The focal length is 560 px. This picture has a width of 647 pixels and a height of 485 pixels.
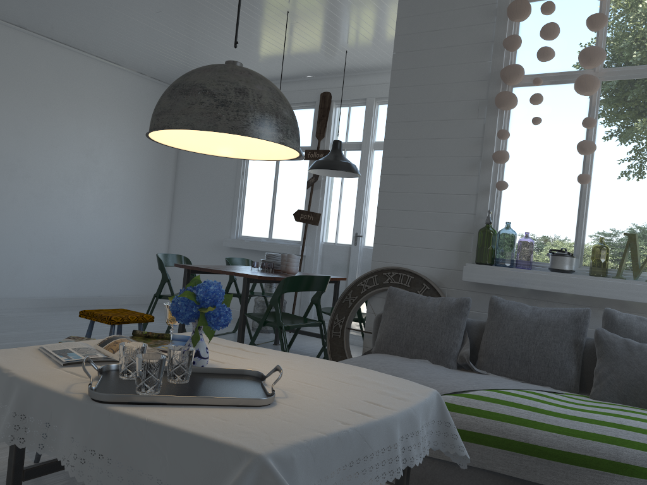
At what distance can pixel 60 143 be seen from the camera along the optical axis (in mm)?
7861

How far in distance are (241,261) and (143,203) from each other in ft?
9.31

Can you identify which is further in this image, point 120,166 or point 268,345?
point 120,166

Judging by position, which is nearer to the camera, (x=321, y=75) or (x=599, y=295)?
(x=599, y=295)

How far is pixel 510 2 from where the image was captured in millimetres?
4253

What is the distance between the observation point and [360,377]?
7.54ft

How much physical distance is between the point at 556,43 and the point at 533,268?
1.66m

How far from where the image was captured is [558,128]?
4072mm

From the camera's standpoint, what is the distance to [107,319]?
417cm

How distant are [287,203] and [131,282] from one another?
2.94m

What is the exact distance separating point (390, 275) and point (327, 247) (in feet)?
10.9

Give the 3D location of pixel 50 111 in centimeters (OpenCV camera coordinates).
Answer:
(-375, -194, 771)

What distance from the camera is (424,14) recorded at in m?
4.63

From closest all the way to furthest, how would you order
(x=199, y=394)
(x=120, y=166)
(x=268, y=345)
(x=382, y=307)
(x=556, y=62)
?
(x=199, y=394), (x=556, y=62), (x=382, y=307), (x=268, y=345), (x=120, y=166)

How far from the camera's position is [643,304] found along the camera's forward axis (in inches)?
144

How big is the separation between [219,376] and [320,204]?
5.98 m

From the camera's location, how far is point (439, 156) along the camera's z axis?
4.50 meters

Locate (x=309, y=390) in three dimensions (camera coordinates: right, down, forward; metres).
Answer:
(-0.05, 0.50, 2.03)

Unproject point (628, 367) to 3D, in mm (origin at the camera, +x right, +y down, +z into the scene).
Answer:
(1683, 633, 3093)

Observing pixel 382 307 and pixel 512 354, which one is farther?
pixel 382 307

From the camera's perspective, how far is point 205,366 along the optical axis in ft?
7.02

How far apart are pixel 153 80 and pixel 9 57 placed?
228 centimetres

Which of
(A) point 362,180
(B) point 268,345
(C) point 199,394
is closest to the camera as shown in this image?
(C) point 199,394
